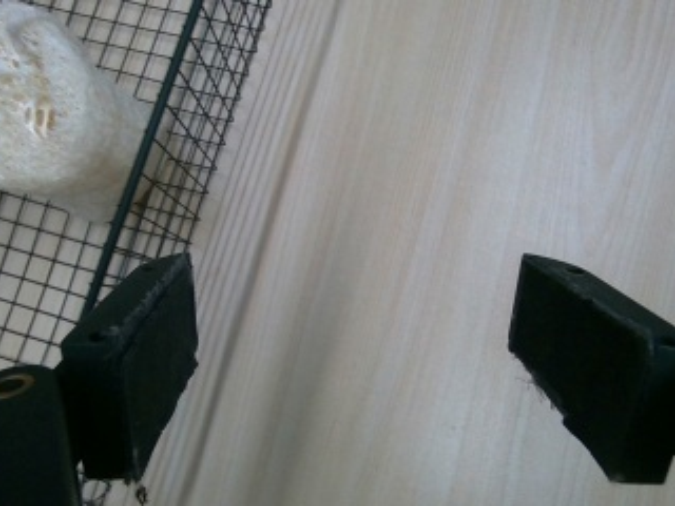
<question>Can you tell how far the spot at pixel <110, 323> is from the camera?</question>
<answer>67 mm</answer>
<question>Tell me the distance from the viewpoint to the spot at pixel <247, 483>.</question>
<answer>207 mm</answer>
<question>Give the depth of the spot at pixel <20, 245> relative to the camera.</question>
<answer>224 mm</answer>
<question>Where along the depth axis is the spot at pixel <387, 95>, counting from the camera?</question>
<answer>234 mm</answer>
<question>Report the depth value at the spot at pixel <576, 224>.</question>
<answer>224 mm</answer>
